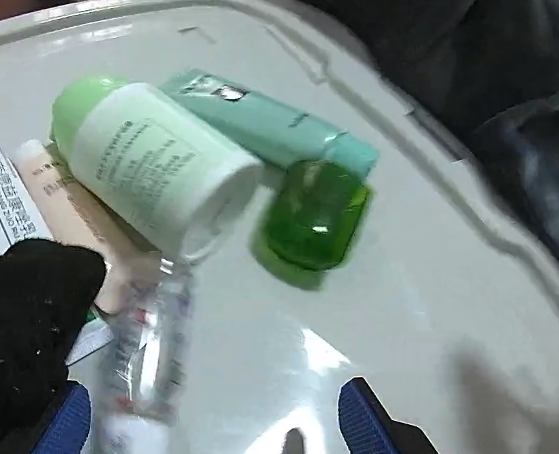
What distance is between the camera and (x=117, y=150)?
0.429 ft

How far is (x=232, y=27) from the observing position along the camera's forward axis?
283mm

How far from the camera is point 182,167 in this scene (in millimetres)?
126

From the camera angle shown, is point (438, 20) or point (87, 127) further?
point (438, 20)

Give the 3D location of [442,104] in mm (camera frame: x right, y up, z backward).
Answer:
(129, 98, -299)

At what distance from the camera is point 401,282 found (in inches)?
7.20

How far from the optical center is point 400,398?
0.147m

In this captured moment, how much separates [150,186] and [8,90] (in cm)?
12.8

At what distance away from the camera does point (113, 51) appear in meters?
0.224

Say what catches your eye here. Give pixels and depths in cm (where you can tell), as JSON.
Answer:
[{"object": "green-and-white bottle", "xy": [153, 162], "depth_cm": 12.7}, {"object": "teal tube", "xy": [268, 121], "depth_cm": 18.9}, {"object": "black cloth", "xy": [4, 343]}, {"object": "small clear spray bottle", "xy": [138, 384]}, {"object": "green translucent cap", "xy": [311, 215], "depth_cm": 16.3}, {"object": "white bin lid", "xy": [382, 332], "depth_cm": 16.3}]

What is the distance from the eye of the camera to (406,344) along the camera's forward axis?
0.163 m

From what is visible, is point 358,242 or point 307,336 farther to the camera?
point 358,242

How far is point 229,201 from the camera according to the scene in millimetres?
139

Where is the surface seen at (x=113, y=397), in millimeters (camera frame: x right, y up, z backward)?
(-48, -50, -108)

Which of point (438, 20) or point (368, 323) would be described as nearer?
point (368, 323)

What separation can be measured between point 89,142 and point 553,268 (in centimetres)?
26.6

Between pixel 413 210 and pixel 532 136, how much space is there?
10.6 centimetres

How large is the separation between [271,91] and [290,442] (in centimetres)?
19.2
